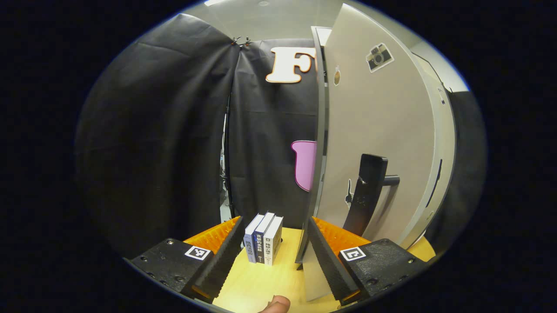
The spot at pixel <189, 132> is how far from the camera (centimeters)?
49.7cm from the camera.

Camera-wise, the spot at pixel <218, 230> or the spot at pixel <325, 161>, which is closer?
The spot at pixel <218, 230>.

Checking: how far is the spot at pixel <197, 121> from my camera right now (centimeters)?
I'd say 52.0cm.

